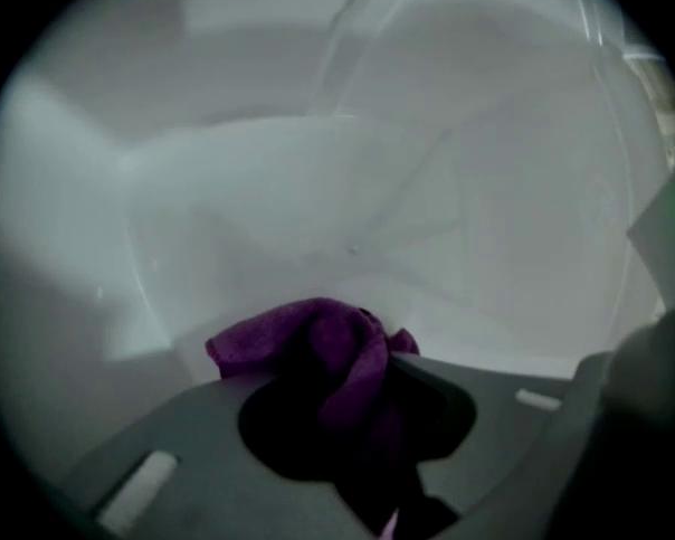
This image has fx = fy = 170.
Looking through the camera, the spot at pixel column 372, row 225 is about 12.4cm away.
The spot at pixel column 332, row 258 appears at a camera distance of 11.9cm.
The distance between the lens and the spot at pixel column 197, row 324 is 9.2cm.
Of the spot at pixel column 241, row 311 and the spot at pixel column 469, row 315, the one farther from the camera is the spot at pixel column 469, row 315.
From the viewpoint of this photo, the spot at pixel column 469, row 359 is 15.6cm away.
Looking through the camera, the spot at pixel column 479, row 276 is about 16.0cm away.
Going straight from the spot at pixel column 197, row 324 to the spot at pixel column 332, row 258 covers 10.5cm.
